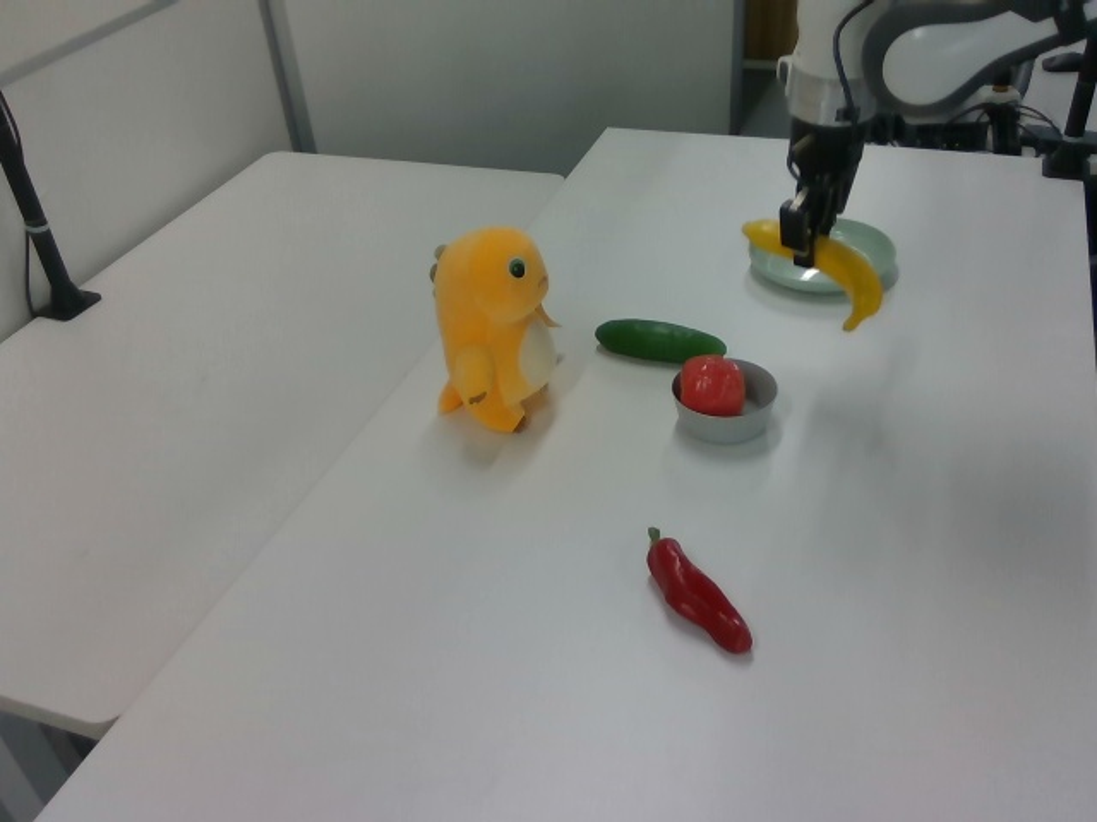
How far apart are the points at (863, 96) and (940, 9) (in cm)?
15.5
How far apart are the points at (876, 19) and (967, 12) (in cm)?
12.3
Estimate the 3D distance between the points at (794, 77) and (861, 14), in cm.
9.1
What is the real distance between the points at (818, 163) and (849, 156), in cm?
3.1
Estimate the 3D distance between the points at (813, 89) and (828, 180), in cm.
11.8
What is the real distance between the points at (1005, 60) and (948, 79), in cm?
4.5
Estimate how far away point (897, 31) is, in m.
0.866
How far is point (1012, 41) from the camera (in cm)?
84.0
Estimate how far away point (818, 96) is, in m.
1.004
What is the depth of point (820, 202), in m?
1.096
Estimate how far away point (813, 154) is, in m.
1.051
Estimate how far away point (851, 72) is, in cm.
98.3
